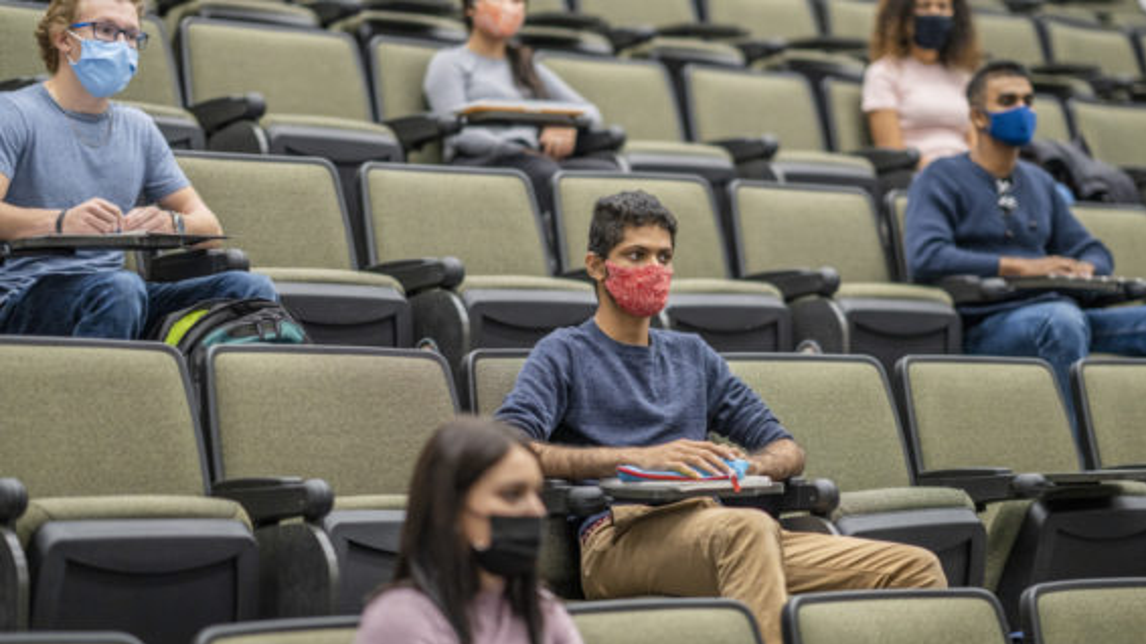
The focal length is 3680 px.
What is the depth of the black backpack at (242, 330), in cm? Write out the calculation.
Opposite edges: (163, 343), (282, 304)
Real span ≈ 26.3 cm
Span in the image = √((282 - 163)² + (343 - 304)²) = 125 px
Depth = focal length × real span / span in the image = 3680 × 26.3 / 125 = 774.3 cm
